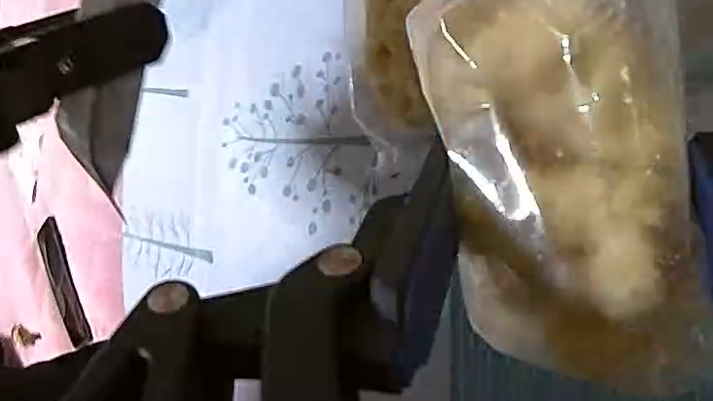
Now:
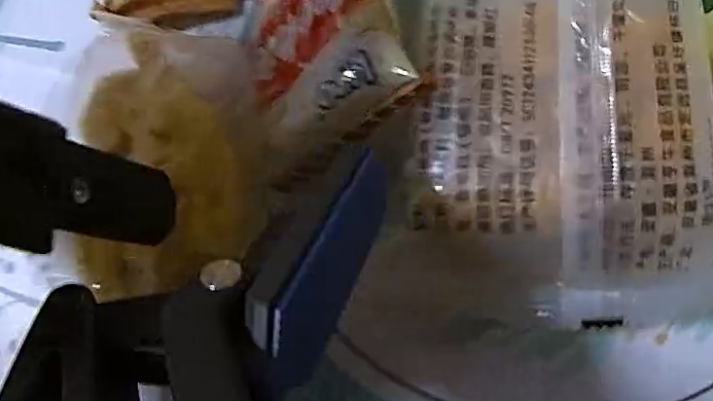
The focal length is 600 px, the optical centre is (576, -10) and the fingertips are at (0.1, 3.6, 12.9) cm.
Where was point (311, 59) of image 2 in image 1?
out of view
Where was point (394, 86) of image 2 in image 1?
out of view
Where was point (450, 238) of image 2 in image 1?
[690, 1]
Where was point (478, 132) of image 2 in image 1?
out of view
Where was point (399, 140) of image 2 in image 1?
out of view
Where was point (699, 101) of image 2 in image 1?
out of view
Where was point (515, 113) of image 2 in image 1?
out of view
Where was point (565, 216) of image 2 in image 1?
out of view
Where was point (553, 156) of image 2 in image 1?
out of view
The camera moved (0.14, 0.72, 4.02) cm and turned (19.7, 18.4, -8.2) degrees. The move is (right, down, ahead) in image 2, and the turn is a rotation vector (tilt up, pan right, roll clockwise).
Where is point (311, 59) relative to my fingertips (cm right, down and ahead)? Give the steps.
Match in image 1: out of view, so can't triangulate
Depth by eye: about 15.1 cm
Right of the camera: about -7.2 cm
Down from the camera: about 1.9 cm
From the fingertips = (right, down, depth) - fingertips = (-7.2, 1.9, 15.1) - (0.1, 3.6, 12.9) = (-7.3, -1.7, 2.2) cm
Is that point where the fingertips would close? no
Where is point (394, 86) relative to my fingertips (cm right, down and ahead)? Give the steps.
Match in image 1: out of view, so can't triangulate
Depth by eye: about 13.8 cm
Right of the camera: about -4.4 cm
Down from the camera: about 2.3 cm
From the fingertips = (right, down, depth) - fingertips = (-4.4, 2.3, 13.8) - (0.1, 3.6, 12.9) = (-4.5, -1.3, 0.9) cm
Is that point where the fingertips would close? maybe
